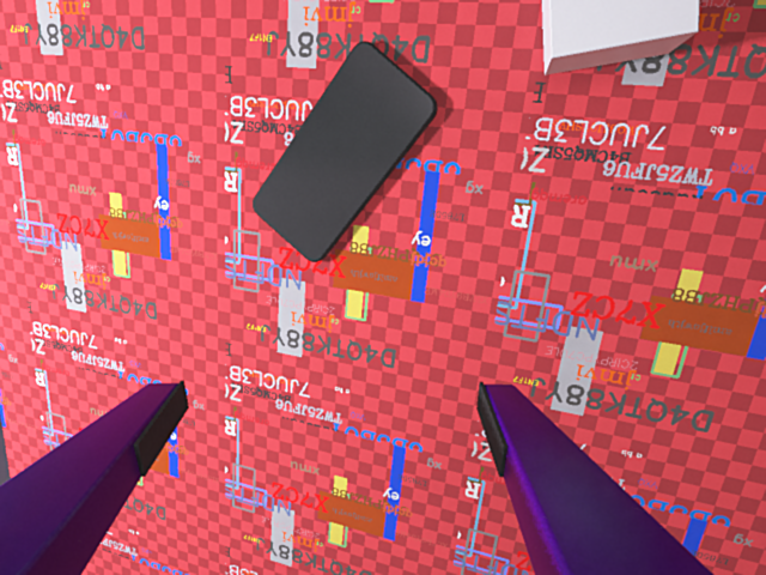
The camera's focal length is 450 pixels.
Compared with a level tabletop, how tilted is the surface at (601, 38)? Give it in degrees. 0 deg.
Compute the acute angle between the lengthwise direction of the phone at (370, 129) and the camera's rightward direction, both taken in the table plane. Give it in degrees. 50 deg.
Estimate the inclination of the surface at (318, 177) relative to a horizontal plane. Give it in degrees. 0 deg.
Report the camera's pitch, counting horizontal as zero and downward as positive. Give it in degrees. 69 deg.
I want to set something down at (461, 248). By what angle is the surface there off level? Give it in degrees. 0 deg.
